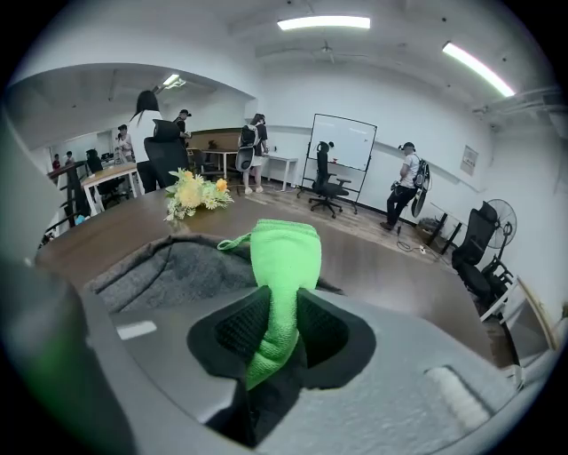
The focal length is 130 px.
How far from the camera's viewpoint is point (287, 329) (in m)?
0.09

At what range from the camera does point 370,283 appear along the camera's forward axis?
21.7cm

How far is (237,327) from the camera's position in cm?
6.6

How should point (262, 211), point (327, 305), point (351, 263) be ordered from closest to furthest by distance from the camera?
point (327, 305) → point (351, 263) → point (262, 211)

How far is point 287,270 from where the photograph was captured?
0.351ft

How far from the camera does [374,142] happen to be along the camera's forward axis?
6.934 ft

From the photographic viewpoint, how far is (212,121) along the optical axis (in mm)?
3329

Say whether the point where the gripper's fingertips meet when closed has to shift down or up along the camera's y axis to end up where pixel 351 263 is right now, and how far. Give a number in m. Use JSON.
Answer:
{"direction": "down", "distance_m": 0.035}

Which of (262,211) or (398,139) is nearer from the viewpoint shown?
(262,211)

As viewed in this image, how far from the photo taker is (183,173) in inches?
14.42

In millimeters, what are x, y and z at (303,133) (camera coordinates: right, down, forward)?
(395, -1992, 2688)

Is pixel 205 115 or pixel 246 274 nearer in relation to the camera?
pixel 246 274

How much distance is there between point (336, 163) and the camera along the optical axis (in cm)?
238.1

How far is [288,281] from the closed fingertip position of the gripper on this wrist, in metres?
0.01

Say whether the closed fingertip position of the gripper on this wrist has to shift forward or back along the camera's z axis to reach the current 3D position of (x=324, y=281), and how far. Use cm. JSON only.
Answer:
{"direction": "forward", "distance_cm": 3.5}

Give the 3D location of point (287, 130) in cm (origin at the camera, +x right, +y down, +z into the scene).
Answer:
(3.6, -215.2, 277.8)

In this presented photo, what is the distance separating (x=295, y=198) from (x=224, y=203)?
92.24 inches

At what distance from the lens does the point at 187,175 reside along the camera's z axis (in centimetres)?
38.2

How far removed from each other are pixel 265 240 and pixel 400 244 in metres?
2.45

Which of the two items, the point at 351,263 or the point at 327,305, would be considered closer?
the point at 327,305

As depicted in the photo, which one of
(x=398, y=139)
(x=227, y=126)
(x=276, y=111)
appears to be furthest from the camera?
(x=227, y=126)

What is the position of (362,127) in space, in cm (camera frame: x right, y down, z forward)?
(138.5, -170.1, 191.5)

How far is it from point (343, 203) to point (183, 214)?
115.65 inches

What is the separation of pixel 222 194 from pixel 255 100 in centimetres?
348.1

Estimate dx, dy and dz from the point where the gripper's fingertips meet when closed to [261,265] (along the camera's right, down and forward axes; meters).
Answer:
(-0.014, -0.015, 0.007)

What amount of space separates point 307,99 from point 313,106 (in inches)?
8.62

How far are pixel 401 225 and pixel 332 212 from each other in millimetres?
1628
